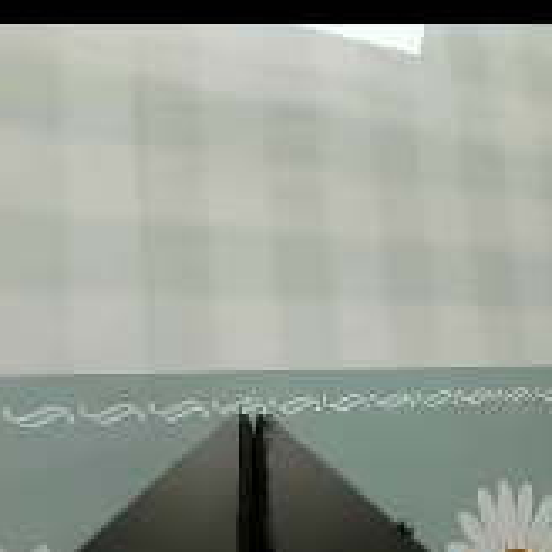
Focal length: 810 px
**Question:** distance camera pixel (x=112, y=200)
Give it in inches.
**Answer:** 15.6

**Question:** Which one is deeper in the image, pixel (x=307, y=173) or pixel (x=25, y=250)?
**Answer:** pixel (x=307, y=173)

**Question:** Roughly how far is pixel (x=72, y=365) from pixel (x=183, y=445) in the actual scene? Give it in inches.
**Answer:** 2.6

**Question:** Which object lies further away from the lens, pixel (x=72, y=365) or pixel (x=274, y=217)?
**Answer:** pixel (x=274, y=217)

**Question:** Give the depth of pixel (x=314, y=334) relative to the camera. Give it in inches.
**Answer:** 17.5

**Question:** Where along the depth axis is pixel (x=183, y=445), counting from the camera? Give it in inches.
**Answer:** 15.2

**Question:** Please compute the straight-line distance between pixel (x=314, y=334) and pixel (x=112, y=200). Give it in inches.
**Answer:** 5.2

